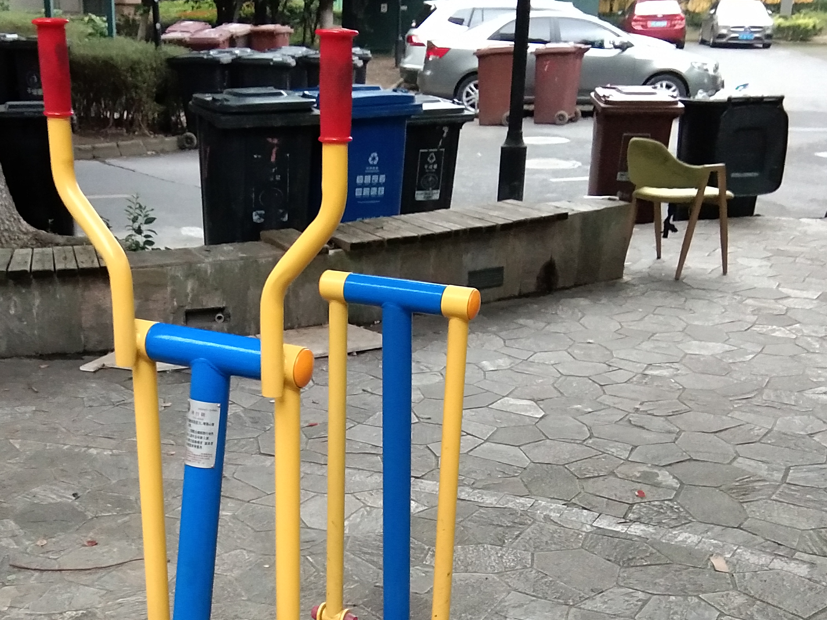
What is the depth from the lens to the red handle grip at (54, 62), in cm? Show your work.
Edges: (50, 17), (55, 117)
Physical size across the line of sight ≈ 15.5 cm
Size in the image = √((55 - 50)² + (117 - 17)²) = 100 px
Focal length ≈ 1290 px
Distance = focal length × physical size / size in the image = 1290 × 15.5 / 100 = 199.9 cm
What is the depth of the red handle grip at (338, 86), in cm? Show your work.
Edges: (336, 28), (336, 143)
Physical size across the line of sight ≈ 15.7 cm
Size in the image = 143 - 28 = 115 px
Distance = focal length × physical size / size in the image = 1290 × 15.7 / 115 = 176.1 cm
